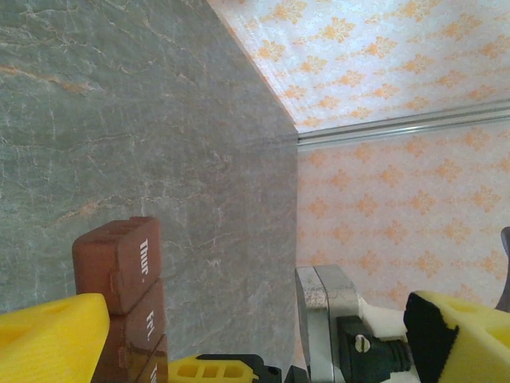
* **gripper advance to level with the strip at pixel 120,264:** 0.02 metres
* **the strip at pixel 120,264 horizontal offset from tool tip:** left: 0.05 metres
